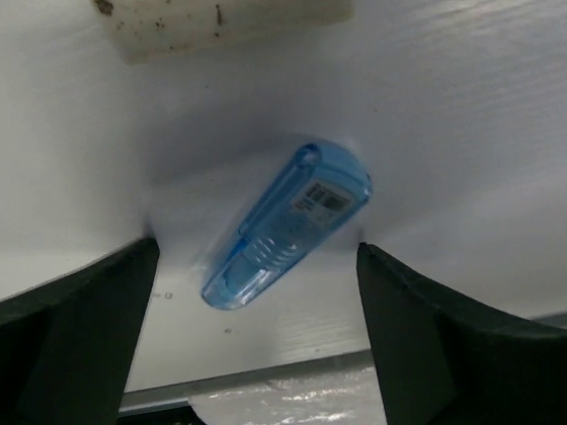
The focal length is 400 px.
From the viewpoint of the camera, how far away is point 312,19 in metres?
0.085

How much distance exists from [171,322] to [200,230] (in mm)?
66

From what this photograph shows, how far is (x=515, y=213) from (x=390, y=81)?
75 mm

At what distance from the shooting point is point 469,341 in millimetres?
66

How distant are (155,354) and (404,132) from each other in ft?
0.555

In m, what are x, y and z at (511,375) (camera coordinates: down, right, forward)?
(0.023, 0.031, 0.056)

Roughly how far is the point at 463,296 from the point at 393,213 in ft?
0.168

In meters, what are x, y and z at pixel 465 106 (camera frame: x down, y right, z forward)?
(-0.030, 0.052, 0.114)

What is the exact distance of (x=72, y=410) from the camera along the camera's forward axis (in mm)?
87

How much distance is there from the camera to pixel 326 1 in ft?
0.271

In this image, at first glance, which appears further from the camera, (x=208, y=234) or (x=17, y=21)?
(x=208, y=234)

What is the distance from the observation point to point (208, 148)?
119 mm

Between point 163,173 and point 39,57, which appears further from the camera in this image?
point 163,173

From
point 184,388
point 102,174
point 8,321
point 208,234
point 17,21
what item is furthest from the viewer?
point 184,388

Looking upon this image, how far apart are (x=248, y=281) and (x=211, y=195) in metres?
0.036

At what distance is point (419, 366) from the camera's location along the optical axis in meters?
0.087

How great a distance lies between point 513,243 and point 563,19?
0.086 metres

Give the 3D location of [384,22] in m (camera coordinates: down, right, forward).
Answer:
(-0.046, 0.024, 0.096)

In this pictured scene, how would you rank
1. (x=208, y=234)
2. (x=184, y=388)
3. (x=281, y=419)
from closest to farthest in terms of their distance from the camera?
(x=208, y=234)
(x=184, y=388)
(x=281, y=419)

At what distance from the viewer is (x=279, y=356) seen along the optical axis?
21.6 cm

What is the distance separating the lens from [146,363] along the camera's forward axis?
0.215 meters

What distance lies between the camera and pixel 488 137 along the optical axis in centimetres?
12.1

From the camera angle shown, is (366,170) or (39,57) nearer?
(39,57)
